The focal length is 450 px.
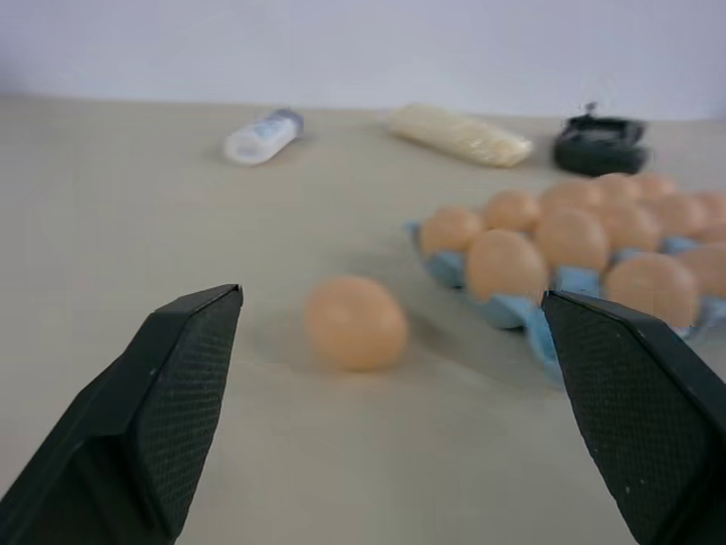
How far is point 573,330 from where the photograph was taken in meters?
0.089

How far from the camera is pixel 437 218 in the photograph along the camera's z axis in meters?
0.259

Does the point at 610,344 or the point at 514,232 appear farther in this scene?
the point at 514,232

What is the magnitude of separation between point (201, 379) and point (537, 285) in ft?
0.569

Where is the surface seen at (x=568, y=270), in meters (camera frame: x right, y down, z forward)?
(0.102, -0.001, 0.218)

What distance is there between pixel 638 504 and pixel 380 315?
12.7 cm

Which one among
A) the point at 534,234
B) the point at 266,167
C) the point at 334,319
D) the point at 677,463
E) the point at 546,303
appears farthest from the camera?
the point at 266,167

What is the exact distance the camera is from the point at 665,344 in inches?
2.66

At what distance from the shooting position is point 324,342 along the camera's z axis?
0.627 ft

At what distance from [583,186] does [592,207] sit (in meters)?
0.018

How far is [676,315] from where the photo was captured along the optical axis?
0.201 m

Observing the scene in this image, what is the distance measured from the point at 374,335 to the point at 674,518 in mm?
132

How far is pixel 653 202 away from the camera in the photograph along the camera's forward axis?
0.277 metres

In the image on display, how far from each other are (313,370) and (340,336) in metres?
0.019

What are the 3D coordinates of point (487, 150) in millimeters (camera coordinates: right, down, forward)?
(138, -133, 484)

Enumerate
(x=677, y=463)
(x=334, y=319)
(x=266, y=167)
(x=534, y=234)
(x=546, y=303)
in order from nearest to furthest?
(x=677, y=463) → (x=546, y=303) → (x=334, y=319) → (x=534, y=234) → (x=266, y=167)

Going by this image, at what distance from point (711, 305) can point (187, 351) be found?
23.6cm

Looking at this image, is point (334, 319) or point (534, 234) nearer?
point (334, 319)

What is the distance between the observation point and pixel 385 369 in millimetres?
197

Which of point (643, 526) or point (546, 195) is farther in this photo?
point (546, 195)

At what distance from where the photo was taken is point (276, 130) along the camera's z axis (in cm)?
45.1

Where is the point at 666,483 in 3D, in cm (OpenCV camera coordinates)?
(4.3, 3.0, 6.2)

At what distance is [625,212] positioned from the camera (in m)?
0.248
